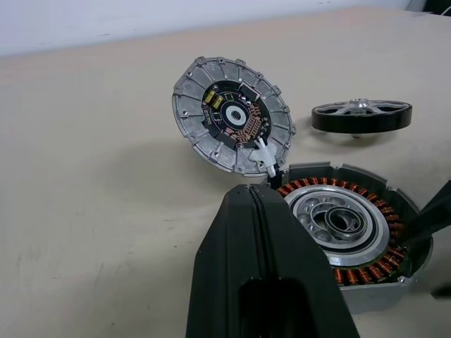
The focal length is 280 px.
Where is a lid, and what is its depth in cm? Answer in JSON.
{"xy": [230, 113], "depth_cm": 18.2}
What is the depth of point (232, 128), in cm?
17.8
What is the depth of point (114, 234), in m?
0.164
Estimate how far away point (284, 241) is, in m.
0.065
